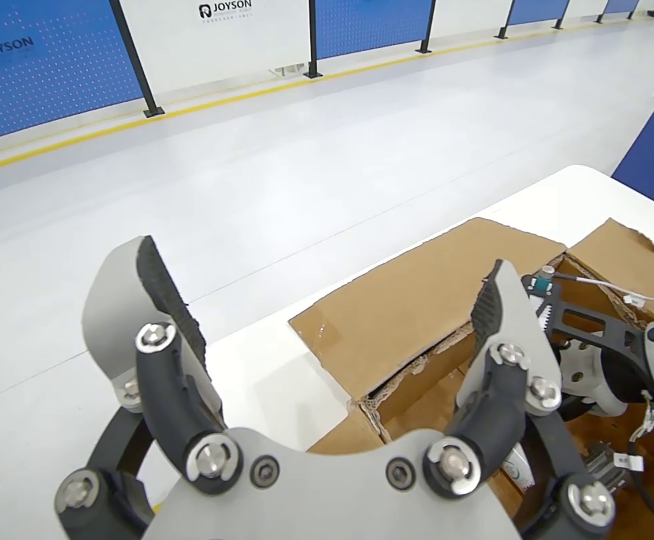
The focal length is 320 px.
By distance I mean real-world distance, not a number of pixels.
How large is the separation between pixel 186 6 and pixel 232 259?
188.3 cm

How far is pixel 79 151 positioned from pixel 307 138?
1.503 meters

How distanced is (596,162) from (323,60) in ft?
7.911

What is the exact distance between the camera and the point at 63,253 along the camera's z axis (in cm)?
145.3

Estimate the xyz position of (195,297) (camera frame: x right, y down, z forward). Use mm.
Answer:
(-532, 110, 1310)

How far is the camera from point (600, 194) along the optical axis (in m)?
0.703

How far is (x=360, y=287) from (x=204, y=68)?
2650 mm

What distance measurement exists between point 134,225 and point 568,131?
2943 mm

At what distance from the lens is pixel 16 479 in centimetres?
90.3

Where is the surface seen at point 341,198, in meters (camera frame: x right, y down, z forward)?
(0.078, -0.380, 1.709)

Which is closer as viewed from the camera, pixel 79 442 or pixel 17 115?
pixel 79 442

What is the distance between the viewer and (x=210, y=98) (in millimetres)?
2487

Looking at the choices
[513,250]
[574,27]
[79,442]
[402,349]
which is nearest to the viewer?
[402,349]

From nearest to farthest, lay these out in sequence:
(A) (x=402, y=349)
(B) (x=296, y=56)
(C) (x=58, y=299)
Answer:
(A) (x=402, y=349)
(C) (x=58, y=299)
(B) (x=296, y=56)

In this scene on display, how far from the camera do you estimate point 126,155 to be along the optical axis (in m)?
1.964

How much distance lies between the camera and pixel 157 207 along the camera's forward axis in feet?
5.418

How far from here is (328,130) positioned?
7.110ft

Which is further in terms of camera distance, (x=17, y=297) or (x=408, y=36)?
(x=408, y=36)

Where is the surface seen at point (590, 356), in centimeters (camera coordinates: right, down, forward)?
(25.3, 8.4, 30.2)

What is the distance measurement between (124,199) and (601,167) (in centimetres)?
291.1

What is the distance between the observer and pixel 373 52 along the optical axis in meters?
3.154

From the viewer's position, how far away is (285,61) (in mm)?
2577

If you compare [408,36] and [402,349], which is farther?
[408,36]
